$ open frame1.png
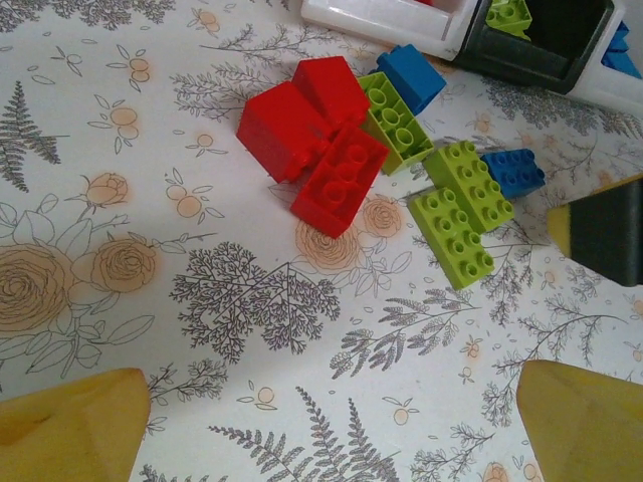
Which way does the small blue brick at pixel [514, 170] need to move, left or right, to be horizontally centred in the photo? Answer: Left.
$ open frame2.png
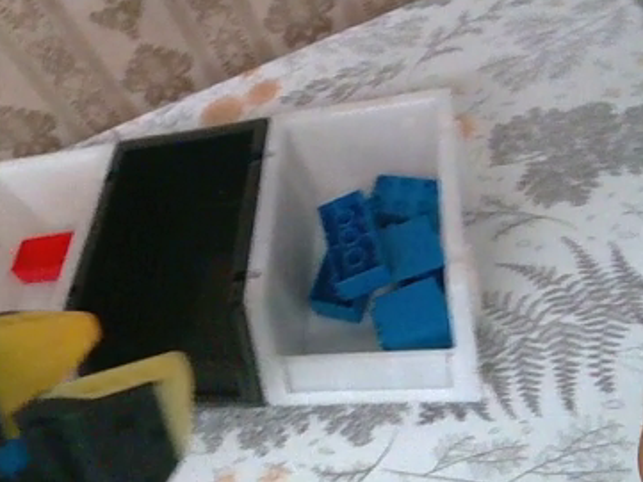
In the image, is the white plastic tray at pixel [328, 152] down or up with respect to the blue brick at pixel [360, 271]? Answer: Up.
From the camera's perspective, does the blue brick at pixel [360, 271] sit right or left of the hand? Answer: Right.
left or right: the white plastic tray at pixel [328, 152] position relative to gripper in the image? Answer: Right.
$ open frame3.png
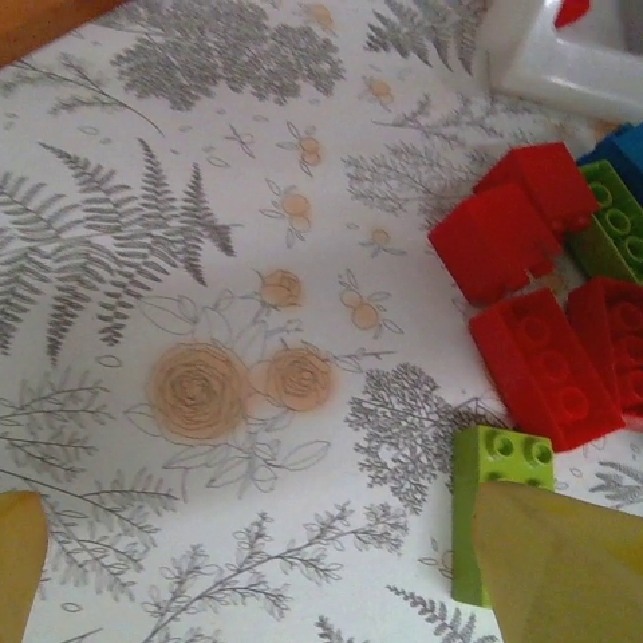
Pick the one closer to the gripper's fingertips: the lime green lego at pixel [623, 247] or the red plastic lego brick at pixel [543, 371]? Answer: The red plastic lego brick.
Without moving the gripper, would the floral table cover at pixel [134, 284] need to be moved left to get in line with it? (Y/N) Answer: N.
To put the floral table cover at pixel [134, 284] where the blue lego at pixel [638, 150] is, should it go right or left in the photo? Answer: Right.
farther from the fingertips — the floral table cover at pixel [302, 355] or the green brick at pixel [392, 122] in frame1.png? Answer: The green brick.
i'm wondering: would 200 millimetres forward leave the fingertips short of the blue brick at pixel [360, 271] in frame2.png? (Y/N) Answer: Y.
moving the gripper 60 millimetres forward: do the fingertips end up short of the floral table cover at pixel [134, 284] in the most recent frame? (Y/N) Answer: Y.
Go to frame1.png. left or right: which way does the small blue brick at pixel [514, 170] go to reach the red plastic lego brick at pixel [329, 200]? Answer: Left.
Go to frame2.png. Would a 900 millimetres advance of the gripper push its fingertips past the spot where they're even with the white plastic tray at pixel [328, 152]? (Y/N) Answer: Y.
